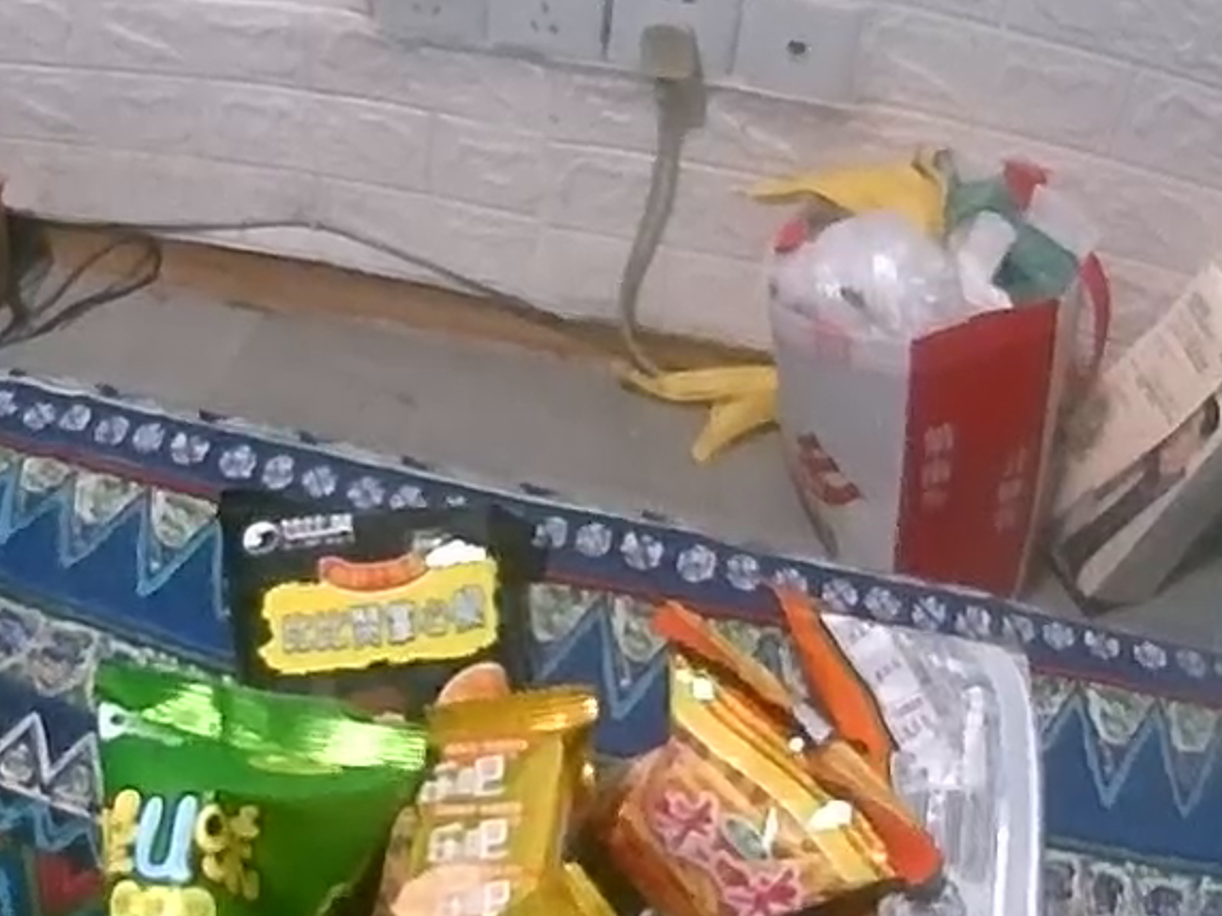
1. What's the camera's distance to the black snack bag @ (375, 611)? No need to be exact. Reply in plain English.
About 351 millimeters.
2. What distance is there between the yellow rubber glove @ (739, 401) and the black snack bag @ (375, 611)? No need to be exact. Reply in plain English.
Just about 687 millimeters.
